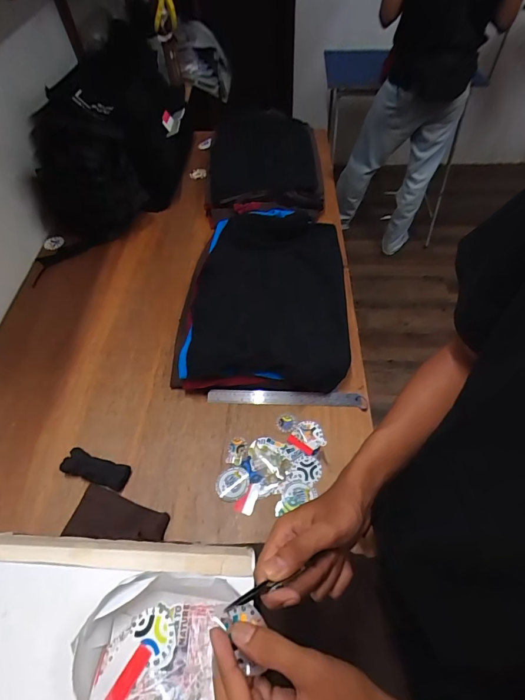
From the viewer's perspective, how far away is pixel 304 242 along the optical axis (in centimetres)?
103.5

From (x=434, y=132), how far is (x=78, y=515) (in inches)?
82.16

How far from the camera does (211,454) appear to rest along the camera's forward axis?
2.437 feet

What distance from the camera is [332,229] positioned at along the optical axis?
101.2 centimetres

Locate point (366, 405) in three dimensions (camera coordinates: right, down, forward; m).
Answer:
(0.220, 0.117, 0.793)

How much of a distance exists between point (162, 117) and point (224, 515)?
44.80 inches

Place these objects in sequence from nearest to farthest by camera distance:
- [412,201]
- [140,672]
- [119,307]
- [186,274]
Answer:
[140,672], [119,307], [186,274], [412,201]

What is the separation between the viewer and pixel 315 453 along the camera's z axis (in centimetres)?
73.9

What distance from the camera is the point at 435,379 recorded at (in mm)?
438

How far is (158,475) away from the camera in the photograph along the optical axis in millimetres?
722

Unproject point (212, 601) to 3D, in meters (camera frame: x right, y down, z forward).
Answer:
(-0.062, 0.309, 0.460)

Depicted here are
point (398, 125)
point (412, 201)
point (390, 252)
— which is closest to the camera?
point (398, 125)

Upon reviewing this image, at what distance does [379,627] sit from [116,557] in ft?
1.384

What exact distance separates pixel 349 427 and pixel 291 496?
0.610 feet

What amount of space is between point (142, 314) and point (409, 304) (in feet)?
4.947

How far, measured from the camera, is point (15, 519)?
68.0 centimetres

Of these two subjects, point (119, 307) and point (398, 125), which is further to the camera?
point (398, 125)

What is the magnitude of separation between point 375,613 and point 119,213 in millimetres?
1094

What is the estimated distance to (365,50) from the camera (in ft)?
6.960

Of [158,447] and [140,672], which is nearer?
[140,672]

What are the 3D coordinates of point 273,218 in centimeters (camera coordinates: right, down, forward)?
(3.0, -36.1, 102.7)

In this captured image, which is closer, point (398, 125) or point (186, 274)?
point (186, 274)

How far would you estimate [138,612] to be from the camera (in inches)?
17.90
